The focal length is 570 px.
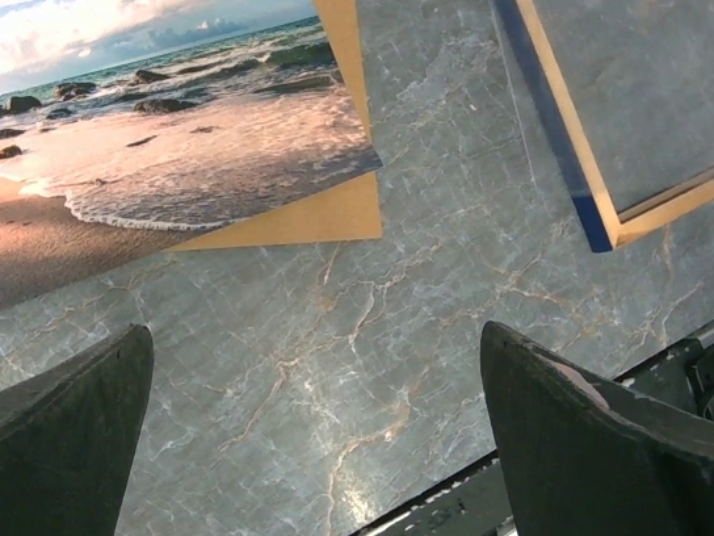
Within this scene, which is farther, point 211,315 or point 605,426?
point 211,315

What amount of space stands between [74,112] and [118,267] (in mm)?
89

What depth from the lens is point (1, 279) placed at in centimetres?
28.0

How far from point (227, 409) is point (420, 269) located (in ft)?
0.50

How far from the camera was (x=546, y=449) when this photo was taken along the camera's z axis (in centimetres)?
10.7

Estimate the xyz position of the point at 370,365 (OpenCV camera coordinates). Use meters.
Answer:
(0.008, 0.062, 0.359)

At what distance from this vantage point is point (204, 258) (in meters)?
0.33

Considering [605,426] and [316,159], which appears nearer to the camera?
[605,426]

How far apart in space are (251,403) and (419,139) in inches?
8.12

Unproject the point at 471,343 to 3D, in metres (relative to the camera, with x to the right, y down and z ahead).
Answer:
(0.077, 0.051, 0.389)

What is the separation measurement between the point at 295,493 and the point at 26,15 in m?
0.31

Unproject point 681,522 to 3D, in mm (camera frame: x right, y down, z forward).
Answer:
(38, 30, 69)

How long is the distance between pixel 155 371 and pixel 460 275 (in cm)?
20.6

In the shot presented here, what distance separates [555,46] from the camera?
448 millimetres

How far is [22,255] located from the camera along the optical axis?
285mm

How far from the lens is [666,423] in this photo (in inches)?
3.37

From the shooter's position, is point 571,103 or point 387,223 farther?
point 571,103

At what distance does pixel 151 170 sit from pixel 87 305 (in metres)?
0.08

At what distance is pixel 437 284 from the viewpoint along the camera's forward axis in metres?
0.38

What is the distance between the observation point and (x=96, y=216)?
301mm

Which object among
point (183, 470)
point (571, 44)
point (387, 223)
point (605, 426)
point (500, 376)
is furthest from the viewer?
point (571, 44)

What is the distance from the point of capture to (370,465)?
1.156ft

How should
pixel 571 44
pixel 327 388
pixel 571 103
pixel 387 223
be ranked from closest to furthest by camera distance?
pixel 327 388 < pixel 387 223 < pixel 571 103 < pixel 571 44
